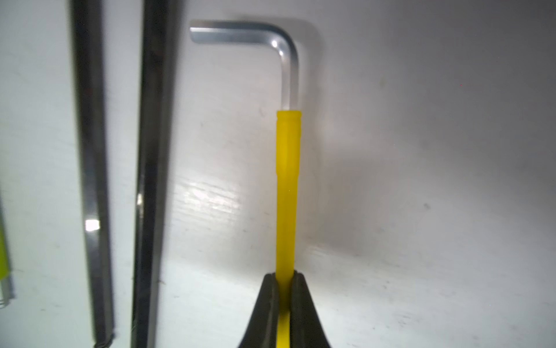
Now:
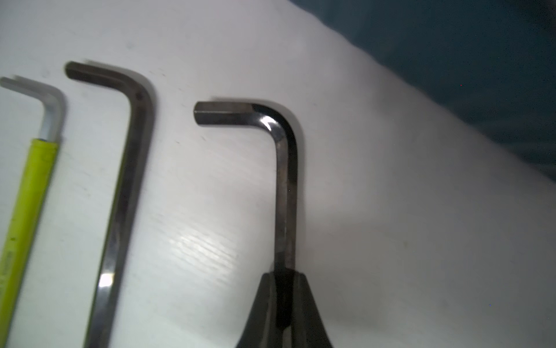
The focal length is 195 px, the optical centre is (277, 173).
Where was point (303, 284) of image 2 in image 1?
on the gripper
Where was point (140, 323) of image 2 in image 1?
[134, 203]
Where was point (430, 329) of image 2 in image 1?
[416, 176]
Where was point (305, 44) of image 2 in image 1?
out of view
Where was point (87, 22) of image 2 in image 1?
out of view
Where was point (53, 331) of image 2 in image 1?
[59, 220]
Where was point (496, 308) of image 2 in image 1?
[485, 147]
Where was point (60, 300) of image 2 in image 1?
[55, 191]
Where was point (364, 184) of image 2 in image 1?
[342, 20]
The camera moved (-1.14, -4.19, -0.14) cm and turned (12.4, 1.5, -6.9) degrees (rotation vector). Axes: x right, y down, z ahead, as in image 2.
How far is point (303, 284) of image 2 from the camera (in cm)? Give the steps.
Match in image 1: it moves with the camera, so can't triangulate
Depth by eye: about 8.3 cm
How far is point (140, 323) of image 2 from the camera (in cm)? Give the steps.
Match in image 1: (134, 203)
Lens distortion: small, but non-square pixels can throw off triangulation
Depth by eye: about 9.5 cm
